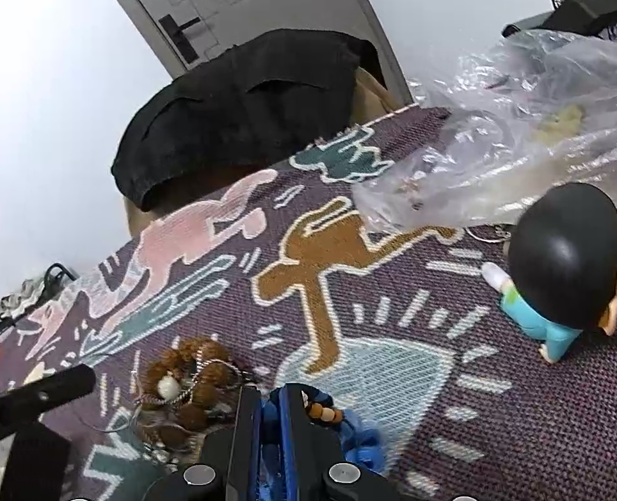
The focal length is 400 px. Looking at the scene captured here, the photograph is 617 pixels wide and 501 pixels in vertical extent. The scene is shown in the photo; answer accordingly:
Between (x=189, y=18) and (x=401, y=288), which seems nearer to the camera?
(x=401, y=288)

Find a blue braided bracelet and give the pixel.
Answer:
(358, 442)

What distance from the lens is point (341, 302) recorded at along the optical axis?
0.278 m

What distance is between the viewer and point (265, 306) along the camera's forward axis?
31.2 centimetres

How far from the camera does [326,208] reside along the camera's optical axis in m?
0.385

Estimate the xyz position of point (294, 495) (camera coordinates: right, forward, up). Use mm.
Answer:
(-2, 69, -49)

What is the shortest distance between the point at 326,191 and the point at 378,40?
1456mm

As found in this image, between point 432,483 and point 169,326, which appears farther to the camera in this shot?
point 169,326

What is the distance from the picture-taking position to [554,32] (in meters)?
0.208

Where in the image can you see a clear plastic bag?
(548, 131)

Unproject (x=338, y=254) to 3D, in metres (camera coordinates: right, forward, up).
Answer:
(0.024, 0.321, -0.003)

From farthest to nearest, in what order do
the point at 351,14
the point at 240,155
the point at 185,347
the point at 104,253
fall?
the point at 104,253
the point at 351,14
the point at 240,155
the point at 185,347

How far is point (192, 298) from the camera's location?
0.370 m

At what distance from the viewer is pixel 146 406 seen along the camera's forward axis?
257 mm

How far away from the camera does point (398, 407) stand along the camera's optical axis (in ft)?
0.641

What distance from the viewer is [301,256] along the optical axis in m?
0.341

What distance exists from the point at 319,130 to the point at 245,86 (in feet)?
0.503

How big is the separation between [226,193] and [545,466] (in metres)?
0.429

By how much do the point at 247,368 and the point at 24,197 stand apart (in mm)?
1852
